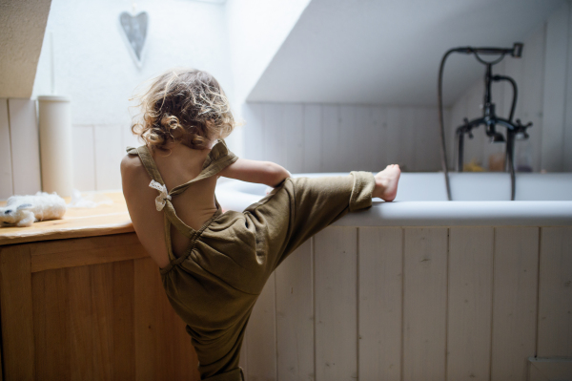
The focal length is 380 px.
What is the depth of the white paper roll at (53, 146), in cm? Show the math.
Edges: (56, 95), (61, 196)
Real size ≈ 36.2 cm
Apparent size = √((61 − 56)² + (196 − 95)²) = 101 px
Depth = focal length × real size / apparent size = 380 × 36.2 / 101 = 136.2 cm
